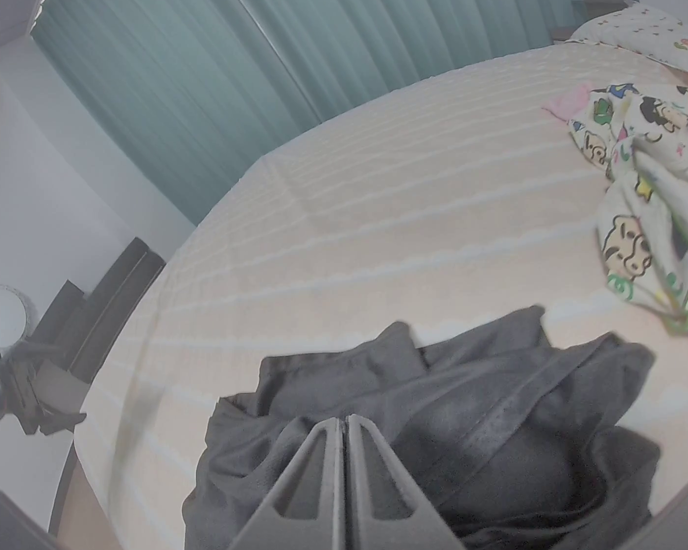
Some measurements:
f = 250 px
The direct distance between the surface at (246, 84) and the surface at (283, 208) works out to 1312mm.
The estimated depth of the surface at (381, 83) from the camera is 1160mm.
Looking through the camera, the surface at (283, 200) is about 540mm away.
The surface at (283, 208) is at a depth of 507mm.
